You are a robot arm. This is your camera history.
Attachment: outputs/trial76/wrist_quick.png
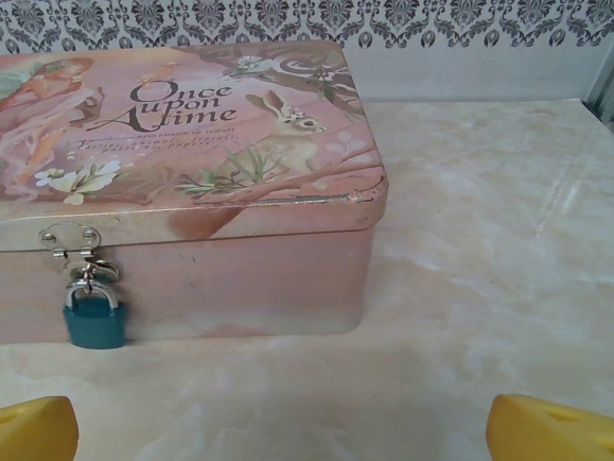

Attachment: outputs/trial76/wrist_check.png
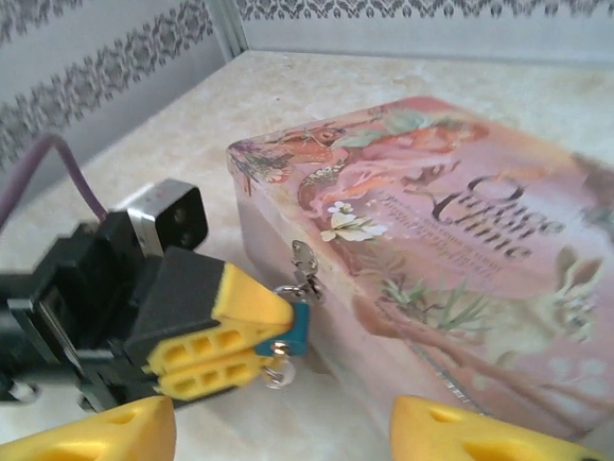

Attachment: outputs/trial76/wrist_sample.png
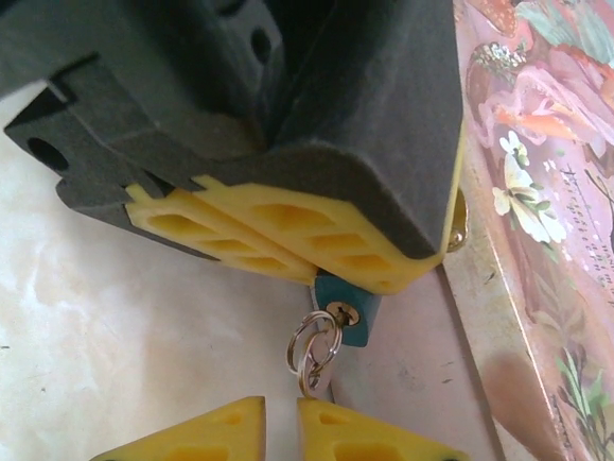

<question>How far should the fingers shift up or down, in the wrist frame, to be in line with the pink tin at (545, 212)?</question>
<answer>Up 3 centimeters</answer>
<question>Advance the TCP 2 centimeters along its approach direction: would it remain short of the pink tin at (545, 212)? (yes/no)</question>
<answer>Yes</answer>
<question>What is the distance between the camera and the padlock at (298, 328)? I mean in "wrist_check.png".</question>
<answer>19 centimeters</answer>
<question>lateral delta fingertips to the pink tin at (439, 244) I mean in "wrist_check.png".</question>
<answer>Right 7 centimeters</answer>
